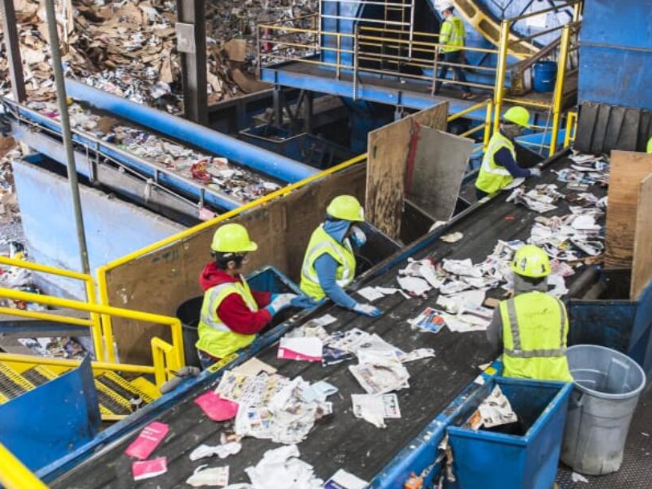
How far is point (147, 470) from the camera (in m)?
3.295
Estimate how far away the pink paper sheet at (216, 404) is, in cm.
369.9
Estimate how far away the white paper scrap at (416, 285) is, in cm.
501.6
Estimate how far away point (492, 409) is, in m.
3.693
